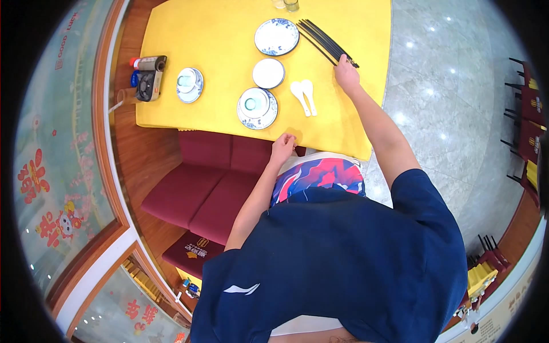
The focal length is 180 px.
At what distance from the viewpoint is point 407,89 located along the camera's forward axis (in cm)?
103.6

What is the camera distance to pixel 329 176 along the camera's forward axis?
46.8cm

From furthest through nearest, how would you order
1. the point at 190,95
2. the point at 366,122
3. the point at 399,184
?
1. the point at 190,95
2. the point at 366,122
3. the point at 399,184

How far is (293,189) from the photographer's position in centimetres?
47.2

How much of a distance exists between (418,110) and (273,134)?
1.310 m

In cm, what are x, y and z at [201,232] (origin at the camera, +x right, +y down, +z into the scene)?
(-36.5, 25.0, 68.7)

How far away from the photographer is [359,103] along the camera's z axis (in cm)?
40.0

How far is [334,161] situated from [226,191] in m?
0.560

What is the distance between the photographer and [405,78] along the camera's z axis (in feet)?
3.275

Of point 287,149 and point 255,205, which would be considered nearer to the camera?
point 255,205

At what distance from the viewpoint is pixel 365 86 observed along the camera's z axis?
53.2 centimetres

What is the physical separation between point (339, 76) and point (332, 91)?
87 millimetres

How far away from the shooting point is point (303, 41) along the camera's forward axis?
0.500 m

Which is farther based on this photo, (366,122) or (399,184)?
(366,122)

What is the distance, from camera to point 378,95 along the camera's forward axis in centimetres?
54.1

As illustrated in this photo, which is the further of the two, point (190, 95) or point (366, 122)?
point (190, 95)

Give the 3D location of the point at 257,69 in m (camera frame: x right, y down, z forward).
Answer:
(-0.093, -0.369, 0.524)

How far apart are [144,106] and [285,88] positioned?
793 millimetres

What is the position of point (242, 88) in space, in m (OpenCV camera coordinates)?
(-0.162, -0.341, 0.613)

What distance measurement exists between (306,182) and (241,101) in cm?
37.0

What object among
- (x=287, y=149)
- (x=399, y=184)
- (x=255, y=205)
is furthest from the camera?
(x=287, y=149)

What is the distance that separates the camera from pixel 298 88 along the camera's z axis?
574mm

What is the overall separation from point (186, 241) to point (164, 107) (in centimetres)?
102.5
